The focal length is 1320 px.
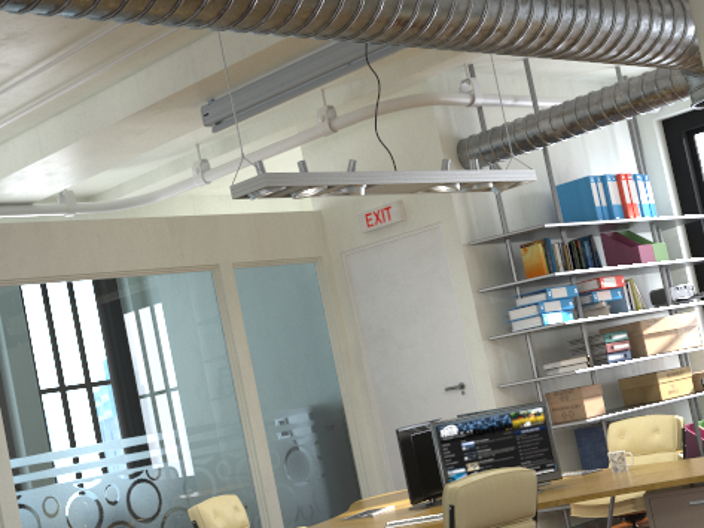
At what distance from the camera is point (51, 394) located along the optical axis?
10.7m

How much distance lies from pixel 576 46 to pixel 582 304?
5131mm

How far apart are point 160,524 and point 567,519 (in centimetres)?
382

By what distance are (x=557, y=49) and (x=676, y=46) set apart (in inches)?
50.0

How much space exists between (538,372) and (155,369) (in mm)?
3582

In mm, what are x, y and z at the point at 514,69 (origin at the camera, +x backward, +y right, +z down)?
(-13686, 1516, -1883)

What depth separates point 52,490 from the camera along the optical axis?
34.3 feet

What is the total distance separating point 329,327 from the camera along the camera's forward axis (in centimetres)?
1348

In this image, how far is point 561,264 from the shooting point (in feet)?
42.5

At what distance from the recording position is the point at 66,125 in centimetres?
1120

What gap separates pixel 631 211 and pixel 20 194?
19.8 ft

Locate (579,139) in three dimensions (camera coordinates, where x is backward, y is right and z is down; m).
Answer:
(-14.67, 2.29, -1.27)

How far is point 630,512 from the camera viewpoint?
384 inches

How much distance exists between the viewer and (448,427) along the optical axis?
8.61 m

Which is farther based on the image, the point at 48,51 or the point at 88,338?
the point at 88,338

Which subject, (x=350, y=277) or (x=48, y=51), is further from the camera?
(x=350, y=277)

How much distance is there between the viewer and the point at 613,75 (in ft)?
49.5

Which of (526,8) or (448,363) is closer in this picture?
(526,8)

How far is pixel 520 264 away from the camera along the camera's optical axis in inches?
525

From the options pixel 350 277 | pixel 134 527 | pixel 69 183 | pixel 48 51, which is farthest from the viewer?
pixel 350 277

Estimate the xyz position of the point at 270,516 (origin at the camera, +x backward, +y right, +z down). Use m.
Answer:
(-12.16, -0.74, 2.33)

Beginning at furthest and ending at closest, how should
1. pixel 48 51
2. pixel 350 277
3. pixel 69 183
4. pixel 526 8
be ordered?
pixel 350 277 → pixel 69 183 → pixel 48 51 → pixel 526 8

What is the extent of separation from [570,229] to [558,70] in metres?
1.92
